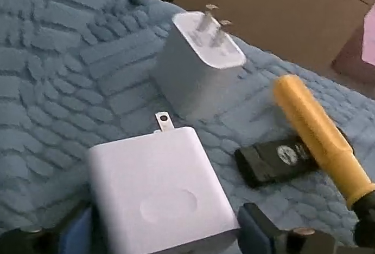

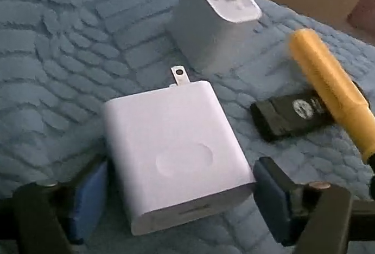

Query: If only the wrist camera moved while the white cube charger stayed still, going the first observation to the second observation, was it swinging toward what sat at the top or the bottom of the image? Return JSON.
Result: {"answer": "the bottom"}
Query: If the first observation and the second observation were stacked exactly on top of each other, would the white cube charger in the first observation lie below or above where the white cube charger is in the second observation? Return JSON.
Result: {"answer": "below"}
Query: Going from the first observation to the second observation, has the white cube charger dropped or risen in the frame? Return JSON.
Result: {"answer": "risen"}
